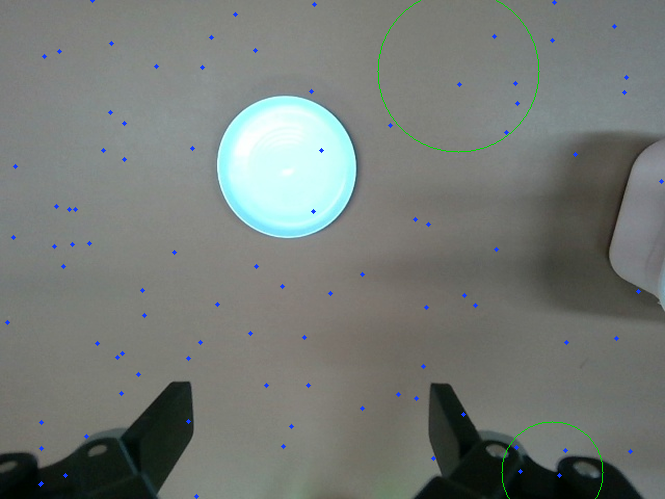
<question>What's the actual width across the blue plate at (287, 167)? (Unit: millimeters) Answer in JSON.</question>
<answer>{"estimate_mm": 189}</answer>
